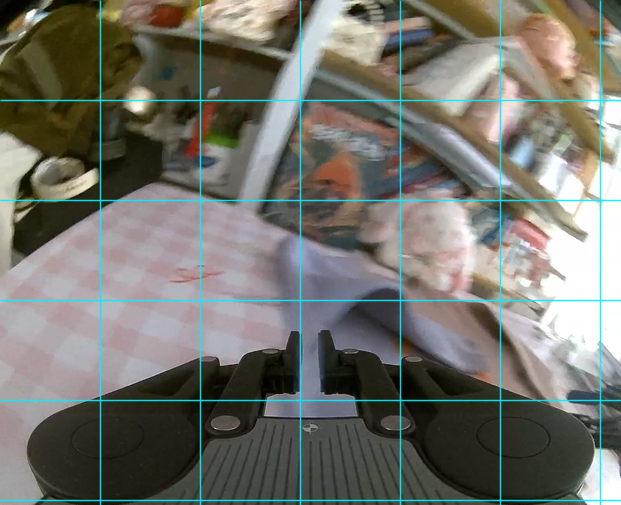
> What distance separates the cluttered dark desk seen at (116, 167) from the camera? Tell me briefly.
The depth is 33.5cm.
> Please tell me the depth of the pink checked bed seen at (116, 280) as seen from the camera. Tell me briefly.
It's about 22.2cm away.
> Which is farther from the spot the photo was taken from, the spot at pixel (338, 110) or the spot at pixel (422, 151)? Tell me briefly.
The spot at pixel (422, 151) is the farther one.
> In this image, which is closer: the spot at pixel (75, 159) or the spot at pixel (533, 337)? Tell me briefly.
The nearer one is the spot at pixel (75, 159).
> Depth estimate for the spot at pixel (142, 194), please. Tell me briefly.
That's 39.5cm.
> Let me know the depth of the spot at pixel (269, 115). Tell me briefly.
43.7cm, roughly.
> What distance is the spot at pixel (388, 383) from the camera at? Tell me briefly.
I'd estimate 7.7cm.
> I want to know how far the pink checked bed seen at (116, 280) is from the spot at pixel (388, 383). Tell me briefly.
Approximately 24.8cm.
